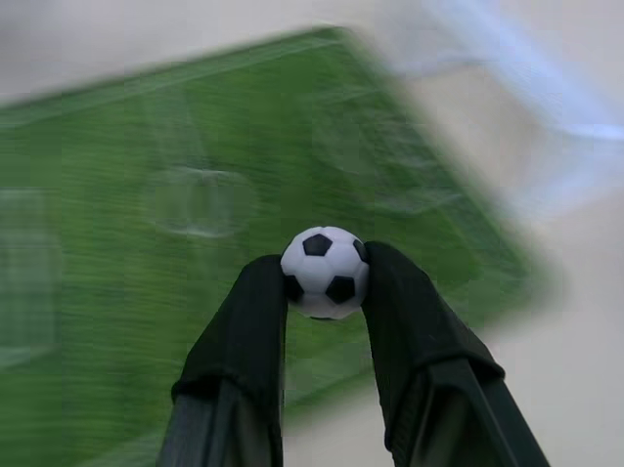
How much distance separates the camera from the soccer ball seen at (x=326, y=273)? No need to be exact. About 9 centimetres.
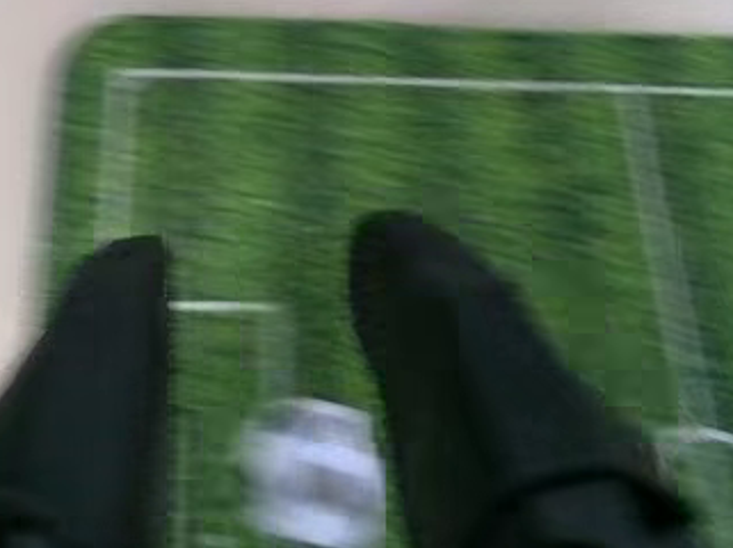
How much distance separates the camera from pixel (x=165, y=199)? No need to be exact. About 16 centimetres.
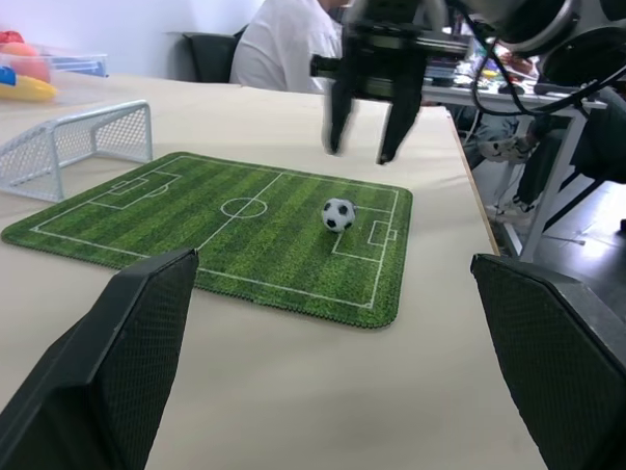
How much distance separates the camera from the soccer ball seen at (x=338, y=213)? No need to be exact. About 26 centimetres.
